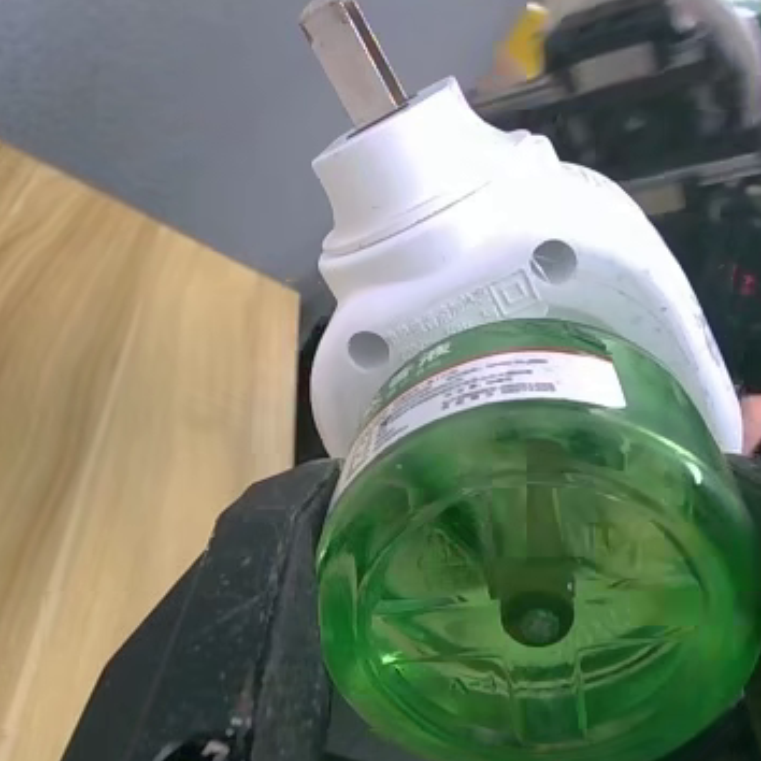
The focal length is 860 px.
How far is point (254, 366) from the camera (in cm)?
51.5
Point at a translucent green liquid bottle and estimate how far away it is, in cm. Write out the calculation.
Position in the image: (547, 592)
Endpoints: (319, 550), (755, 550)
Apparent size = 755 − 319 = 436 px
Actual size ≈ 4.0 cm
Distance from the camera = focal length × actual size / apparent size = 860 × 4.0 / 436 = 7.9 cm
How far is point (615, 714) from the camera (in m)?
0.084
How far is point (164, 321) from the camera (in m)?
0.494
